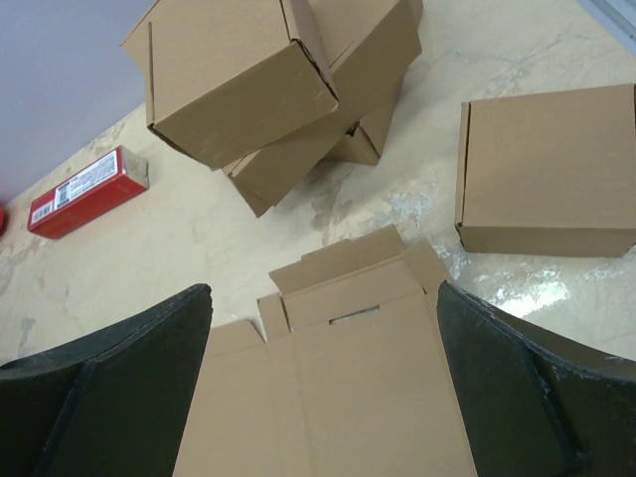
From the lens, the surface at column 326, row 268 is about 0.352 metres away.
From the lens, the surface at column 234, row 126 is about 0.258 metres away.
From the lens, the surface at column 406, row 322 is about 0.326 metres away.
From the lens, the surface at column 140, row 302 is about 0.460 metres away.
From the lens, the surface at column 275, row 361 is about 0.365 metres away.
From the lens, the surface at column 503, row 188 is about 0.265 metres away.
